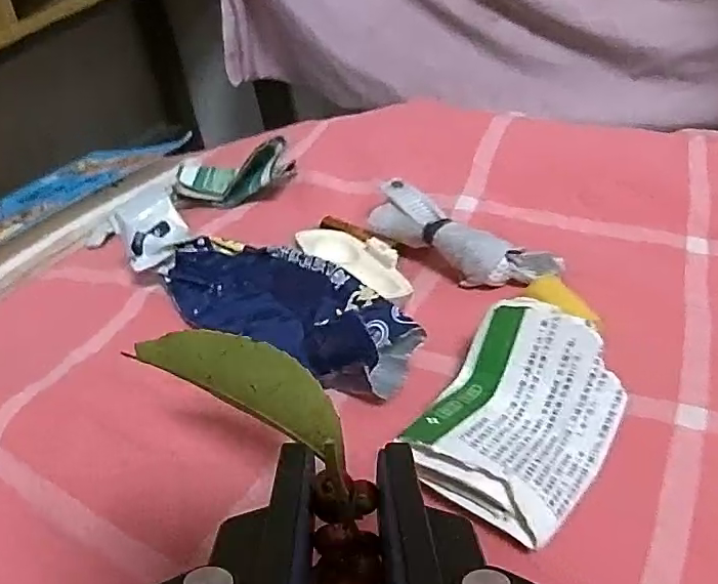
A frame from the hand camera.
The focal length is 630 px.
the small green packet located at (x=229, y=179) camera distance ... 12.4 inches
dist the small green packet located at (x=229, y=179) to the green-and-white printed packet located at (x=520, y=425) ... 8.2 inches
the grey wrapper located at (x=454, y=241) range from camera ... 9.2 inches
which farther the green-and-white printed packet located at (x=520, y=425) or the crumpled blue wrapper located at (x=281, y=313) ... the crumpled blue wrapper
the spot at (x=717, y=123) depth value ... 33.6 inches
the spot at (x=264, y=322) distance to camera ... 8.6 inches
estimated depth of the spot at (x=74, y=380) ... 8.6 inches
dist the spot at (x=545, y=567) to the grey wrapper located at (x=454, y=241) ... 5.1 inches
